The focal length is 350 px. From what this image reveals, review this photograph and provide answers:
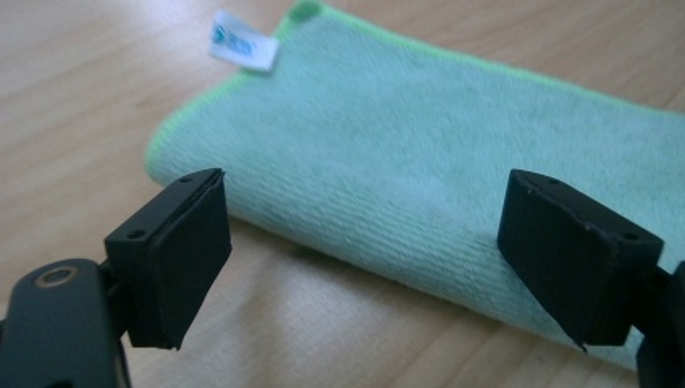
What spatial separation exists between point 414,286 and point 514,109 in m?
0.095

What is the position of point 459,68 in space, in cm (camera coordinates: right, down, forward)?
(5.6, -6.0, 16.8)

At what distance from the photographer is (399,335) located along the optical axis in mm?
114

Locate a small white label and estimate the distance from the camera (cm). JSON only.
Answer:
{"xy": [244, 46], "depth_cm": 16.4}

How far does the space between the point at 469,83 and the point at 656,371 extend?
0.133 m

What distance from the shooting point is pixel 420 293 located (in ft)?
0.395

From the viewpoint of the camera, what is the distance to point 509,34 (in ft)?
0.618

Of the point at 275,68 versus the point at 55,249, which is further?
the point at 275,68

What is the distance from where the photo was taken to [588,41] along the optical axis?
0.186 metres

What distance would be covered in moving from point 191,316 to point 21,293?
30 mm

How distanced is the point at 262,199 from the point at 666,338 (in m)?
0.098

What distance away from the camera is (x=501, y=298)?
9.8 cm

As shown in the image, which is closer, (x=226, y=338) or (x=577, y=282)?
(x=577, y=282)

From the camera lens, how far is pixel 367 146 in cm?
13.9

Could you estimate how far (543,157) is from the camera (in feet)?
0.455

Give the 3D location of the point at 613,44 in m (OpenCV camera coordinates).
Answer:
(0.143, -0.079, 0.184)

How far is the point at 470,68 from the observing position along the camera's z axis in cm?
16.8

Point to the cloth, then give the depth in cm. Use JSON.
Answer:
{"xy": [420, 170], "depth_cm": 13.1}

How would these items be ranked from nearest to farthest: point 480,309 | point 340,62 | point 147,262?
point 147,262 → point 480,309 → point 340,62
